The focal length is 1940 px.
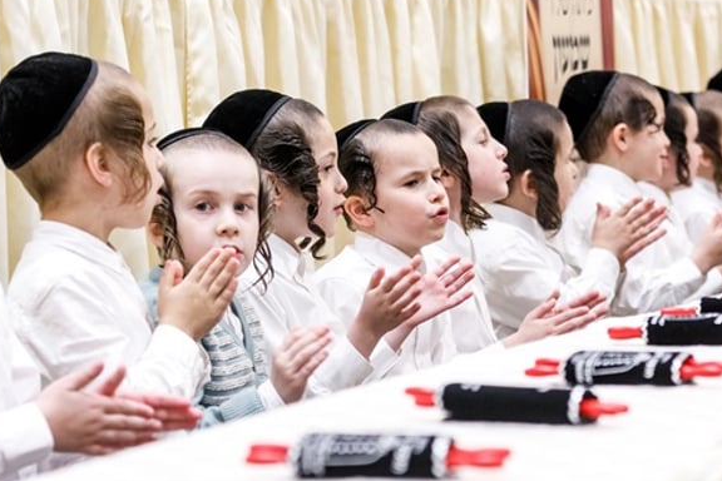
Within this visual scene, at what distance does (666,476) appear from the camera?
1.89 meters

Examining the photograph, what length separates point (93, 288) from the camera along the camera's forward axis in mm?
3112

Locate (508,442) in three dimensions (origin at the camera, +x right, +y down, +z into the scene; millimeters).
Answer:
(163, 224, 2150)

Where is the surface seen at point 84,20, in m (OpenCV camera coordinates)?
(-0.58, -0.46, 4.10)

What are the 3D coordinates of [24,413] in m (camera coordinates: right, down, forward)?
(-0.43, 0.22, 2.51)

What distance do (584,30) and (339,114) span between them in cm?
118

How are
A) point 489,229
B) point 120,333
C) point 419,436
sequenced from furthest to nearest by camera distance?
point 489,229 > point 120,333 > point 419,436

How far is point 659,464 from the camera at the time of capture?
6.45ft

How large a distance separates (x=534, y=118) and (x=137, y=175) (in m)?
1.80

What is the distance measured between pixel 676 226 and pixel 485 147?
125 centimetres

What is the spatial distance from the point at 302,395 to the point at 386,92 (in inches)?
73.1

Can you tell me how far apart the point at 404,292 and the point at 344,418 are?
0.92 meters

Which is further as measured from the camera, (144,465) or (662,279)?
(662,279)

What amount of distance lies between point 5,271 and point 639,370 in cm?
161

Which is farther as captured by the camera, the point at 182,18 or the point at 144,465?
the point at 182,18

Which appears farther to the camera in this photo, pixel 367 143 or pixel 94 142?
pixel 367 143

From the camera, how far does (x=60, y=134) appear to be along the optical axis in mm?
3189

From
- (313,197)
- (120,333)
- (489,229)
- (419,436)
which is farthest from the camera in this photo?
(489,229)

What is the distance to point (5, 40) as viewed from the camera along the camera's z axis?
12.7 feet

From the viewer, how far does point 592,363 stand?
261 centimetres

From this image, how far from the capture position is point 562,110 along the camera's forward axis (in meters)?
5.31

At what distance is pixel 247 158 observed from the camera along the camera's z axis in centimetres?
343

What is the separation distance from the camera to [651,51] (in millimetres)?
6270
